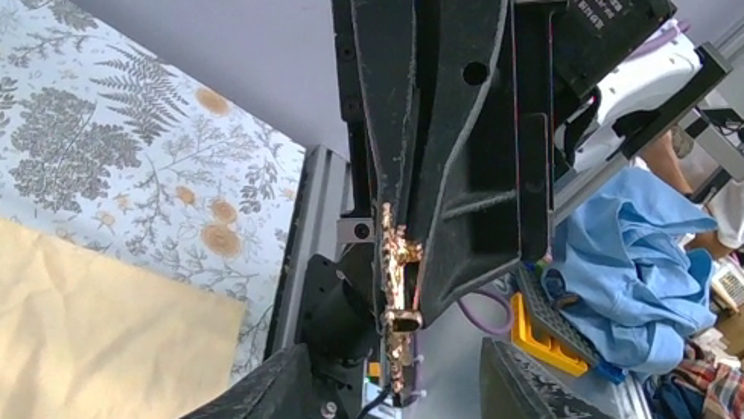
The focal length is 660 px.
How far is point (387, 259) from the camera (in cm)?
15.5
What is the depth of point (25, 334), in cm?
42.7
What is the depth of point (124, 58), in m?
0.688
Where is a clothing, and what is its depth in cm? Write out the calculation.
Pixel: (636, 282)
Endpoints: (578, 209), (698, 329)
Size in pixels = sqrt((698 - 578)^2 + (329 - 209)^2) = 170 px
Actual size ≈ 23.6 cm
Depth = focal length * actual size / size in pixels = 660 * 23.6 / 170 = 91.6 cm
